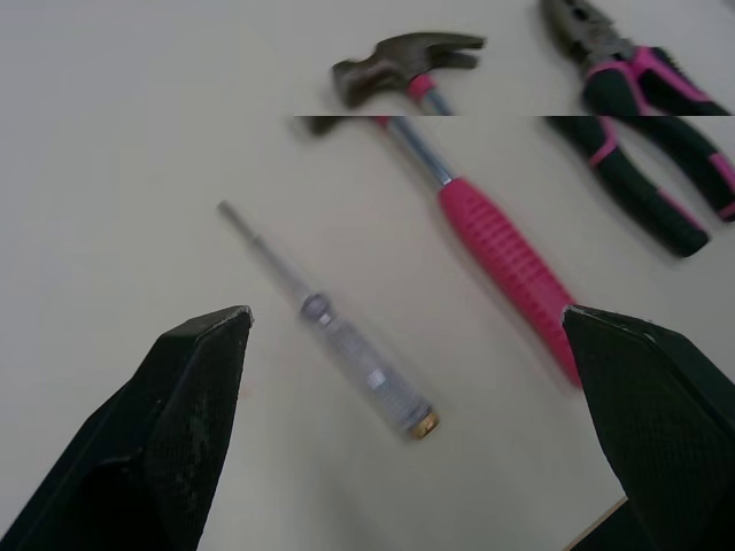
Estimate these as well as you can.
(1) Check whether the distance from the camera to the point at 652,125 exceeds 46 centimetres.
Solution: No.
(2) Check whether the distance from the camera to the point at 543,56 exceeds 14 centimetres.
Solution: Yes.
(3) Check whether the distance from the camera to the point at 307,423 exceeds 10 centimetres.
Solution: Yes.
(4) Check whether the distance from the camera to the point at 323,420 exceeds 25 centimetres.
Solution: No.
